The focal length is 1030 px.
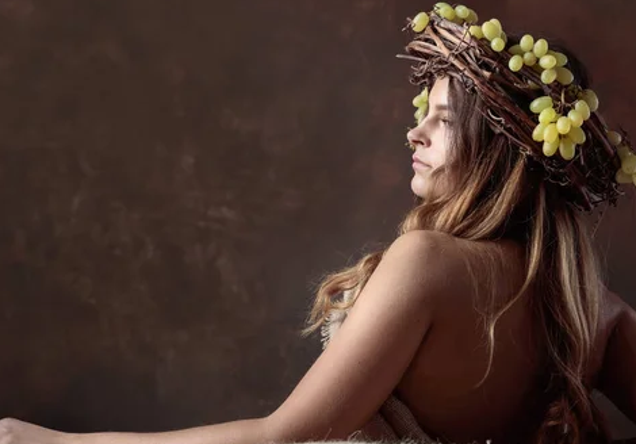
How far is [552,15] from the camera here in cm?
254

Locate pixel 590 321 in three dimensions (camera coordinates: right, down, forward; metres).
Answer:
(0.49, 0.18, 1.83)

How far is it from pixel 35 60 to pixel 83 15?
0.51 feet

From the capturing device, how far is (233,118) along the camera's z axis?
8.35ft

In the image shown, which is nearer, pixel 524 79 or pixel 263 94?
pixel 524 79

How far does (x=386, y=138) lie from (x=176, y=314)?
0.68 meters

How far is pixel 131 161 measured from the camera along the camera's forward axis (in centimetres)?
252

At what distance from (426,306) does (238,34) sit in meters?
1.13

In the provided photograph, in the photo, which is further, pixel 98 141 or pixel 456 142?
pixel 98 141

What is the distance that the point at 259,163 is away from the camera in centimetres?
257

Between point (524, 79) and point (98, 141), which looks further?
point (98, 141)

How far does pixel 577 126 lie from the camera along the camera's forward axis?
181cm

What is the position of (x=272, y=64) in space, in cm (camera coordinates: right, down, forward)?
(-11, -39, 255)

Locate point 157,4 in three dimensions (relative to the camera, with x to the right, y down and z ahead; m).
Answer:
(-0.39, -0.53, 2.50)

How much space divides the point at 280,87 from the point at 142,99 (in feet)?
1.11

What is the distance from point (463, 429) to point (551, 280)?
305 millimetres

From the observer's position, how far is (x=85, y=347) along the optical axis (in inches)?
99.8

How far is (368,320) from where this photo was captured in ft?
5.31

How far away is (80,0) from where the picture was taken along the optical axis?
2.48 m

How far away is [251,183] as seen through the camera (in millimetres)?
2565

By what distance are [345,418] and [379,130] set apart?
111 centimetres
